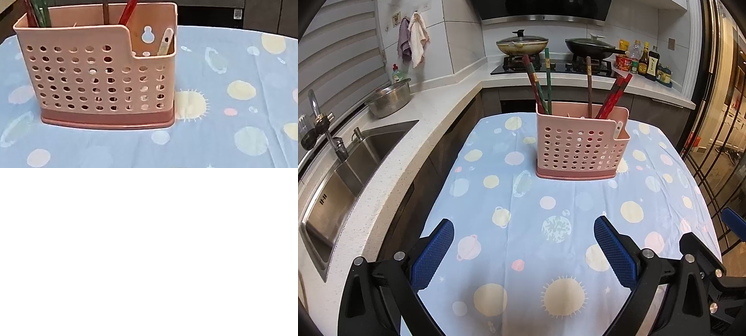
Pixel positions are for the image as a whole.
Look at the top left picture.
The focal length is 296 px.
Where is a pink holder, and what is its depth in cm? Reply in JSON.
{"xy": [102, 66], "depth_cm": 32.5}
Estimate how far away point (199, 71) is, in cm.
46.7
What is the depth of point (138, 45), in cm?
37.2
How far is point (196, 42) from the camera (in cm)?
51.6
